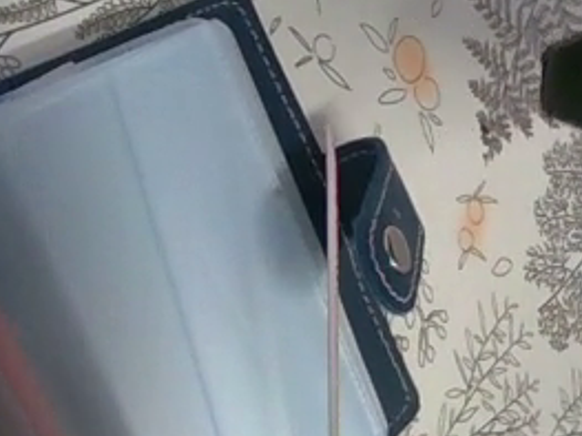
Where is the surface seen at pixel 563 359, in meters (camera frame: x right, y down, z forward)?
(0.077, 0.040, 0.270)

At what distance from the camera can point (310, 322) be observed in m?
0.192

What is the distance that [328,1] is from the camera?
21.8cm

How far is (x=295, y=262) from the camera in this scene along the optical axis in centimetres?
19.1

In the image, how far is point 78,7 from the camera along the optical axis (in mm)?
173

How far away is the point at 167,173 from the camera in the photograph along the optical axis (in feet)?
0.561

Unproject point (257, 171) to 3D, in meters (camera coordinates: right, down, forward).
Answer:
(-0.006, -0.009, 0.186)

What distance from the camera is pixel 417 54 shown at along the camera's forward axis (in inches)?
9.43

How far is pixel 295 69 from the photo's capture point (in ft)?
0.687

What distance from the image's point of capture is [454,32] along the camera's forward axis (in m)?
0.251

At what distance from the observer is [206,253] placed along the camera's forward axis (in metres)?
0.176

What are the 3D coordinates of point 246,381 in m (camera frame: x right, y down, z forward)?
(-0.008, 0.030, 0.179)
